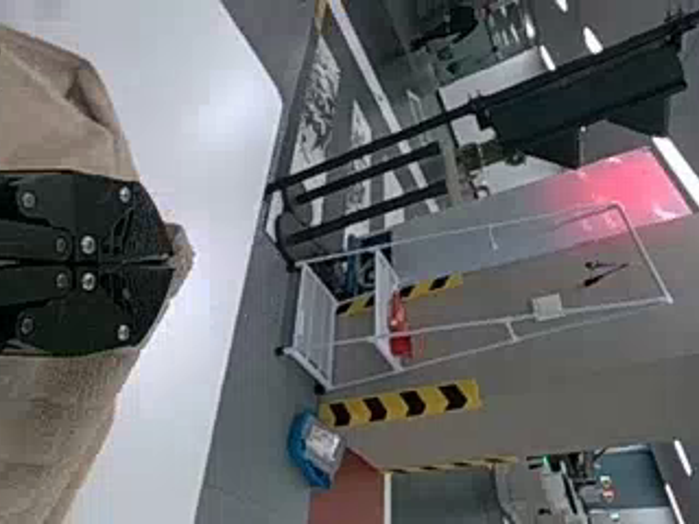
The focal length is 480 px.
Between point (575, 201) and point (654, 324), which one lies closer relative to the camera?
point (654, 324)

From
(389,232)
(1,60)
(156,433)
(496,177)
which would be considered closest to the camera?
(1,60)

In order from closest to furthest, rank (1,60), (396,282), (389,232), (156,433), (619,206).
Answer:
(1,60) → (156,433) → (619,206) → (396,282) → (389,232)

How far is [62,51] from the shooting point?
0.437 metres

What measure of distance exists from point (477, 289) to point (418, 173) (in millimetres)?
4425

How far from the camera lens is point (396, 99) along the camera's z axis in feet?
22.544

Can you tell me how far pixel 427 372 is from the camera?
2.279 metres

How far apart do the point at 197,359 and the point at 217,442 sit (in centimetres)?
129.7

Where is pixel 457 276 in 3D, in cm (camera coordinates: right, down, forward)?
(57.2, 7.5, 254.8)

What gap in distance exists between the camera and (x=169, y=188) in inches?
22.47

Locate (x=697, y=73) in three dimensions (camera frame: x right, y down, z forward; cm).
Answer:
(324.5, -176.3, 451.1)

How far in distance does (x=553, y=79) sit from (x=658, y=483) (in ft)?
36.593

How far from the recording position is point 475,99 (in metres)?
2.114

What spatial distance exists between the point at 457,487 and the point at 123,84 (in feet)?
15.063

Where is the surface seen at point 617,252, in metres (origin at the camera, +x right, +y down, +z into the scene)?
(1.217, -0.045, 2.200)

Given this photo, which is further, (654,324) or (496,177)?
(496,177)

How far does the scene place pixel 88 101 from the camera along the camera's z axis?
1.490ft

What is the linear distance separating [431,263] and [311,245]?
70.3 cm

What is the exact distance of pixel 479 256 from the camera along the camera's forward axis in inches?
103.20

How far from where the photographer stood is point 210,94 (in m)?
0.715

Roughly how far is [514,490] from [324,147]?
5526mm

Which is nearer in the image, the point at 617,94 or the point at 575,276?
the point at 617,94

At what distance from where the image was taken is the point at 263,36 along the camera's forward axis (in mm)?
3086
